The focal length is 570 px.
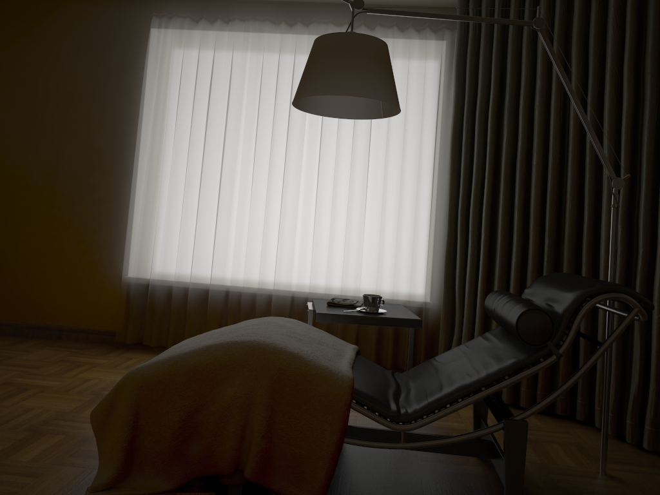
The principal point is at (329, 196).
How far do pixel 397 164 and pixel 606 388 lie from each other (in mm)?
1887

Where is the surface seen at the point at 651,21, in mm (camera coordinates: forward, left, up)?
(2779, -1568, 853)

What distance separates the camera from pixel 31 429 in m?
2.33

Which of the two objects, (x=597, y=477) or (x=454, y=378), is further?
(x=597, y=477)

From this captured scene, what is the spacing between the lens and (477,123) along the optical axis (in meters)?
3.47

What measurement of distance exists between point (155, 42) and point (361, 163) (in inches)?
65.5

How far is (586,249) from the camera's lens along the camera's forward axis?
2.96 m

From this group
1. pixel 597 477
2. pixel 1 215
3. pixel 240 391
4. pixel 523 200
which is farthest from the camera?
pixel 1 215

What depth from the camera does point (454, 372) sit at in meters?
2.08

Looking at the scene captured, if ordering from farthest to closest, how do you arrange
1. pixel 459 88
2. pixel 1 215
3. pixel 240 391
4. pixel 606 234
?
pixel 1 215 → pixel 459 88 → pixel 606 234 → pixel 240 391

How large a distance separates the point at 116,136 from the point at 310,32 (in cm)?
155

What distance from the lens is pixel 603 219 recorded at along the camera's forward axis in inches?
114

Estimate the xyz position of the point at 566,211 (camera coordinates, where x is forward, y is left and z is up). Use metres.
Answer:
(3.05, -1.27, -0.08)

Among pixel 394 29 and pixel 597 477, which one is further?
pixel 394 29

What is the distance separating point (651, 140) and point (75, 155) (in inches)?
142

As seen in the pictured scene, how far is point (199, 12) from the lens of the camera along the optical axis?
403 centimetres

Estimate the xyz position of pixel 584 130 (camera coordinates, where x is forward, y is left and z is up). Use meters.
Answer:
(3.07, -1.37, 0.35)

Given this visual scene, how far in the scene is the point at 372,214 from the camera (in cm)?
377

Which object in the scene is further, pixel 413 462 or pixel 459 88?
pixel 459 88

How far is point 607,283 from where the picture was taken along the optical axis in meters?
1.88

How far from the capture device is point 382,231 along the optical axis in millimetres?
3707

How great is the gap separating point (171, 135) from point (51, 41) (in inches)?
46.5

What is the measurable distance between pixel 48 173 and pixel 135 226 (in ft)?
2.59
